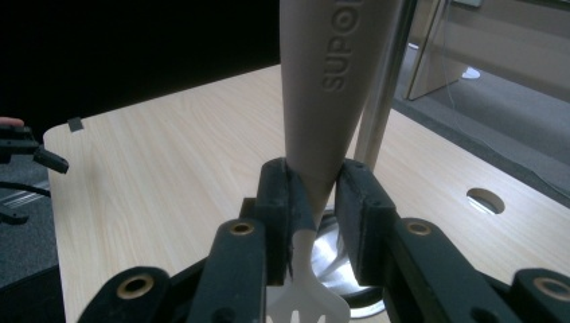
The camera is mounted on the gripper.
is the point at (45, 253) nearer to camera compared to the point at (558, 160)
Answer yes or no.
Yes.
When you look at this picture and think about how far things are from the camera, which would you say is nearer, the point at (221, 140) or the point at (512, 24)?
point at (221, 140)
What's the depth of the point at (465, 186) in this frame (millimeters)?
435
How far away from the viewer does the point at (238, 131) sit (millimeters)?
523
